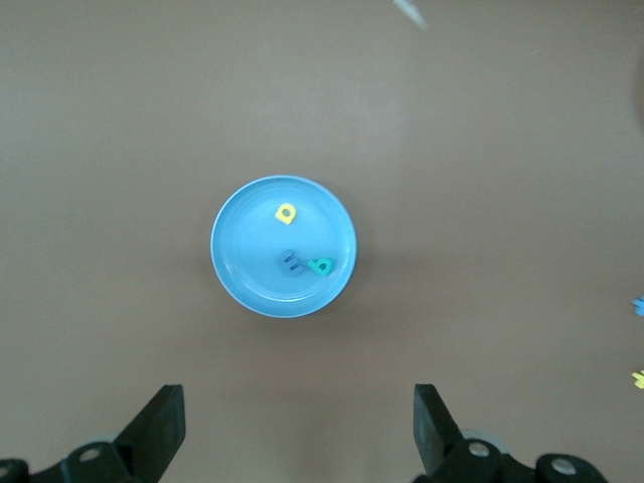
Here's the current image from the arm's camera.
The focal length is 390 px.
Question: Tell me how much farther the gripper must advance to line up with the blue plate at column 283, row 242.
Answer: 38.8cm.

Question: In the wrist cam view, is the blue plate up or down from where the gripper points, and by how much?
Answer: Up: 3.4cm.

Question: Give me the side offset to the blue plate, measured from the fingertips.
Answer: Left: 4.9cm.

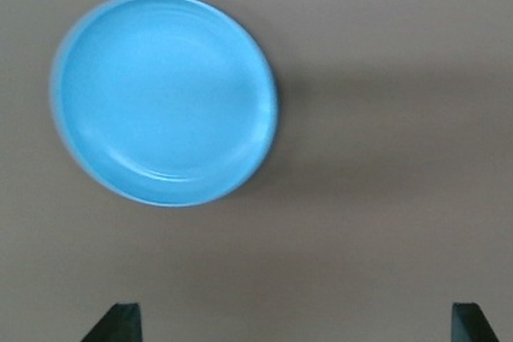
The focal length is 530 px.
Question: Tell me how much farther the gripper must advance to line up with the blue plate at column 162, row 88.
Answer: 32.7cm.

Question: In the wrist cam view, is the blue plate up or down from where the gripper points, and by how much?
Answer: Up: 5.9cm.

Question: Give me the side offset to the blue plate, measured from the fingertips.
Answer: Left: 14.6cm.

